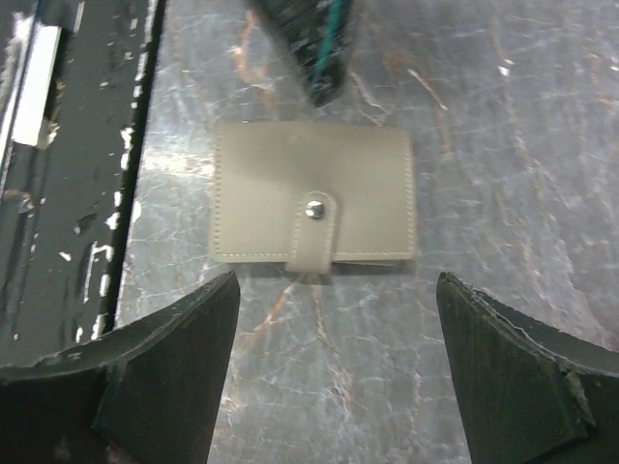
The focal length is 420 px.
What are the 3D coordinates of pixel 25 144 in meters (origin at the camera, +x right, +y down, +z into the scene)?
(-0.150, -0.046, 0.232)

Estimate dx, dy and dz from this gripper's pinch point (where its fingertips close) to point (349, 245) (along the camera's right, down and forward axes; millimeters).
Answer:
(13, -10, 83)

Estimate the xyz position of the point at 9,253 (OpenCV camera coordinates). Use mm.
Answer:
(-153, 11, 224)

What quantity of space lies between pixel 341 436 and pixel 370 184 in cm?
13.7

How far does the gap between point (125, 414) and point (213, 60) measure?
0.715 feet

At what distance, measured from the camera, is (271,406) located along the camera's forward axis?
218mm

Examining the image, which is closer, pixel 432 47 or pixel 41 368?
pixel 41 368

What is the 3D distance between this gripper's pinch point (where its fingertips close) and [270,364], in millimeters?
94

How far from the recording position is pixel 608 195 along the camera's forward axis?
9.66 inches

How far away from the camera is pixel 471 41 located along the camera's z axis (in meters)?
0.257

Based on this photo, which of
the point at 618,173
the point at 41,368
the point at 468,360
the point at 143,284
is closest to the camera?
the point at 41,368

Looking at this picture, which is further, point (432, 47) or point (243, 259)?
point (432, 47)

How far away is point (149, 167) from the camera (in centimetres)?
23.5

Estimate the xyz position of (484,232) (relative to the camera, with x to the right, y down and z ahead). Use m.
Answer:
(0.103, 0.000, 0.238)

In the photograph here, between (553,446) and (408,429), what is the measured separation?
6.63 inches

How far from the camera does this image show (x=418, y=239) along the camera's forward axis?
235mm

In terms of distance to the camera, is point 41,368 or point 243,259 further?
point 243,259

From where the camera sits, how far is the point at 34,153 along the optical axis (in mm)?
232

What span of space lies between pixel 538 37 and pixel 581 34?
1.25 inches

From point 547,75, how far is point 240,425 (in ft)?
0.910

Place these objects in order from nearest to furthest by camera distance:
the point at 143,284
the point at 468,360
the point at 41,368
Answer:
1. the point at 41,368
2. the point at 468,360
3. the point at 143,284

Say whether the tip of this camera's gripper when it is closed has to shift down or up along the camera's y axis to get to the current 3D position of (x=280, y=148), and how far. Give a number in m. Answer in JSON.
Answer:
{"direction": "up", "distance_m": 0.065}

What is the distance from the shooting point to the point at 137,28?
247 mm

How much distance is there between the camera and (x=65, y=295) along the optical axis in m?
0.222

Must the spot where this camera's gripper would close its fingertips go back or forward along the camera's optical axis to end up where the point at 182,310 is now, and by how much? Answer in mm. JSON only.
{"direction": "back", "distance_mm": 42}

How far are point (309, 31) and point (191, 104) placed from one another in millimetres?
126

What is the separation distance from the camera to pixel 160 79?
243 mm
